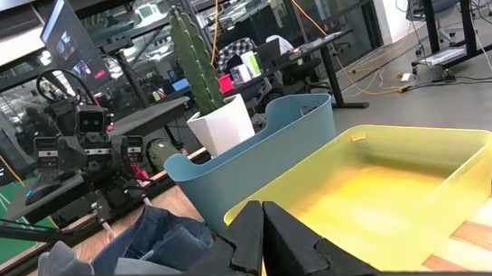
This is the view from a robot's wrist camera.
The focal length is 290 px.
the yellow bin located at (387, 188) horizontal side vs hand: Right
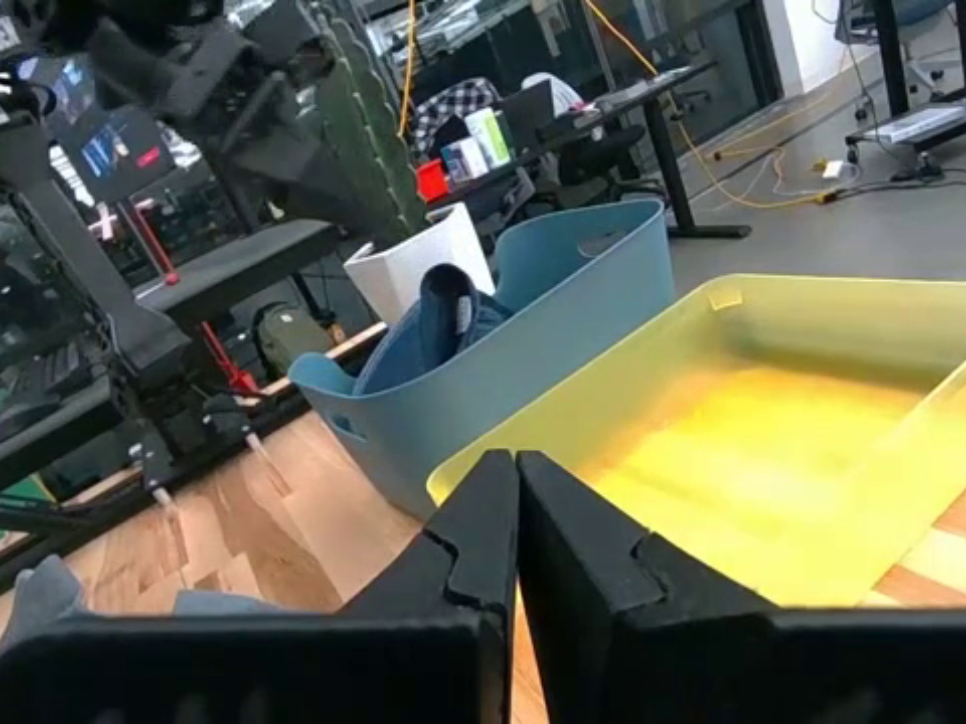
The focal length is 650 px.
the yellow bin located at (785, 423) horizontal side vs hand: Right
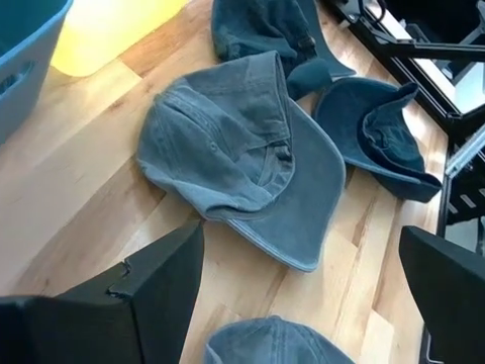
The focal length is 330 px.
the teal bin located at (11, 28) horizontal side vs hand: Left
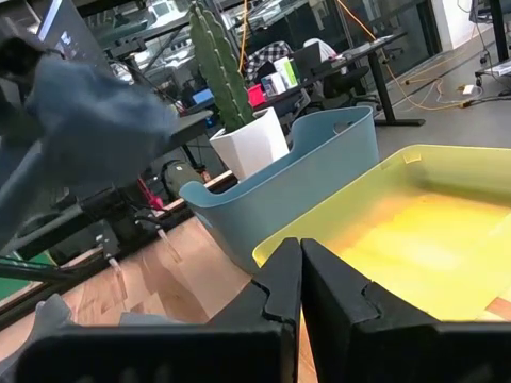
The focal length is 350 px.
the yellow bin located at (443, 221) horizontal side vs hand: Right
